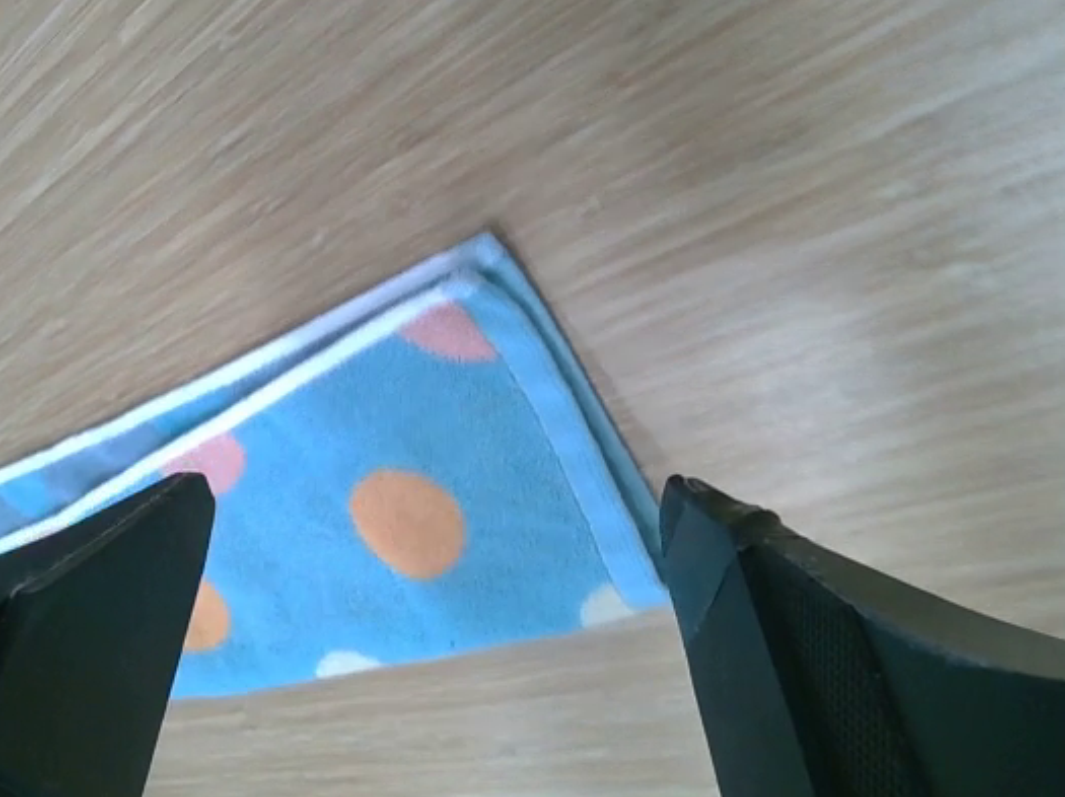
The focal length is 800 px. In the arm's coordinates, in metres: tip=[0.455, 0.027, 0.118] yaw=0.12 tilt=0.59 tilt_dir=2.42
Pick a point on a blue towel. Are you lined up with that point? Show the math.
Blue towel: pixel (427, 481)
Spot straight below the gripper: (573, 326)
Gap right in the image ≈ -0.045 m
Gap up in the image ≈ -0.061 m
Image right, in the arm's axes = (cos(yaw), sin(yaw)) = (cos(0.12), sin(0.12)) = (0.993, 0.120)
Image up, in the arm's axes = (-sin(yaw), cos(yaw)) = (-0.120, 0.993)
Move = gap right × image right + gap up × image up = -0.045 × (0.993, 0.120) + (-0.061) × (-0.120, 0.993) = (-0.037, -0.066) m
Target = tip + move = (0.455, 0.027) + (-0.037, -0.066) = (0.418, -0.039) m
Length of the move = √((-0.037)² + (-0.066)²) = 0.076 m
Lined up (within 0.02 m)? 0.076 ≥ 0.02, so no
